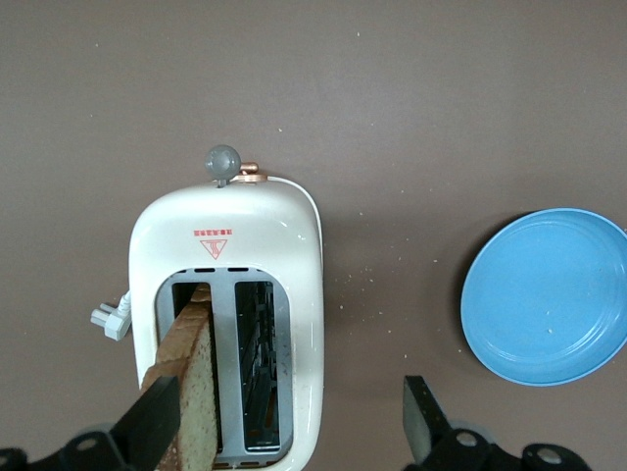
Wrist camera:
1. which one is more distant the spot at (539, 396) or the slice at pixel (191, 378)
spot at (539, 396)
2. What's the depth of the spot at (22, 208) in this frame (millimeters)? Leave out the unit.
394
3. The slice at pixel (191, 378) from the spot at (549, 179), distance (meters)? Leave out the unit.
0.394
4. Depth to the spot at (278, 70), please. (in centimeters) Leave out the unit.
37.4
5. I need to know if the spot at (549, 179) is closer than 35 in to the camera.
Yep.
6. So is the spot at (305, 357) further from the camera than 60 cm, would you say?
Nope.
